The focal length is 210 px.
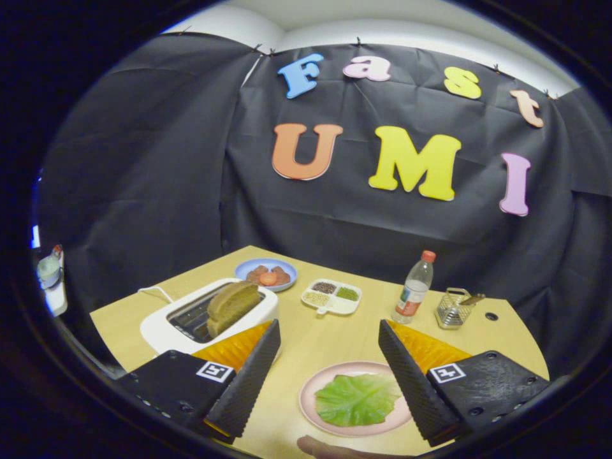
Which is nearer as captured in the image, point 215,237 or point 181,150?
point 181,150

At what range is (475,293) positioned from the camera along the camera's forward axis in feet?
2.136

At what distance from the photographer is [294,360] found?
321mm

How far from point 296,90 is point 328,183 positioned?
62.1cm

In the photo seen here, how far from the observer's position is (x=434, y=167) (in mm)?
667

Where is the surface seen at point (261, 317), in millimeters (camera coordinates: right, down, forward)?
(-64, 131, 244)

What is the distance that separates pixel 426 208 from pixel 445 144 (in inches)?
13.15

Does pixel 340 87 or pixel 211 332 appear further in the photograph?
pixel 340 87

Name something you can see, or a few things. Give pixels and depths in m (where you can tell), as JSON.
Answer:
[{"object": "blue plate", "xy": [253, 264], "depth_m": 0.698}, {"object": "green lettuce leaf", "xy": [357, 400]}, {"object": "red cap", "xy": [429, 256], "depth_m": 0.402}, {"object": "small wire basket", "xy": [454, 308]}, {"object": "white divided dish", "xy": [331, 307], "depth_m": 0.503}, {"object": "pink plate", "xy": [319, 381], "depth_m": 0.255}]

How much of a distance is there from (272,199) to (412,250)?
25.81 inches

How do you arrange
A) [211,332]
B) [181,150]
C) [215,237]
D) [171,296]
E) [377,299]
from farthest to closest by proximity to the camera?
[215,237]
[181,150]
[377,299]
[171,296]
[211,332]

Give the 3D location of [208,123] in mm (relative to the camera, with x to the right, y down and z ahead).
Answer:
(-498, -580, 780)

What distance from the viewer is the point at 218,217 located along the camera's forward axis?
1010 millimetres

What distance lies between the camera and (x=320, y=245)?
0.883 meters

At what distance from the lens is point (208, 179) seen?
89.9 cm

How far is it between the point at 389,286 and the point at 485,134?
873 mm

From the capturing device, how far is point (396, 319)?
0.456m

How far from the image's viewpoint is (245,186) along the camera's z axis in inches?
36.58
